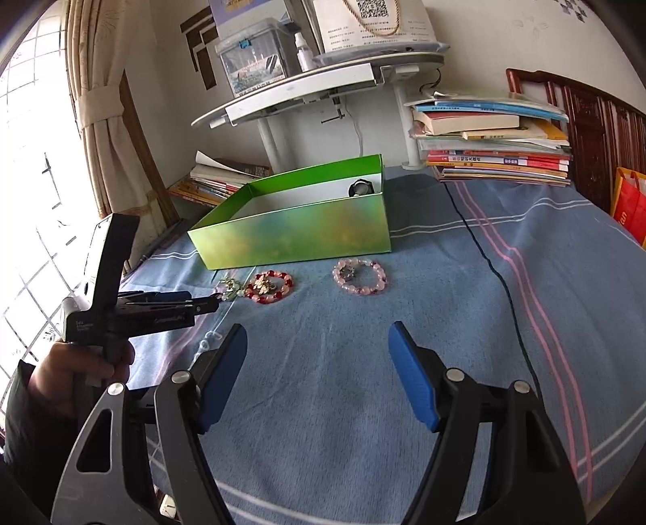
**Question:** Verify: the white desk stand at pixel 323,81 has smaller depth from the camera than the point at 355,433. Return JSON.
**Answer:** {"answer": false}

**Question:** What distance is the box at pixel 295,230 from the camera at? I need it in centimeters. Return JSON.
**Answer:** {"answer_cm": 28.5}

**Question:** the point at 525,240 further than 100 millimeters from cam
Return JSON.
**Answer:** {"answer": true}

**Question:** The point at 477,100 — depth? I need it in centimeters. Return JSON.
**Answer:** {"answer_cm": 26.9}

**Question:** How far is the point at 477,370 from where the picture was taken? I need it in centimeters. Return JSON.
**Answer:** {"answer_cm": 13.4}

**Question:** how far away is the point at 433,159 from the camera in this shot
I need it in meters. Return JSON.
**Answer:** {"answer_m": 0.405}

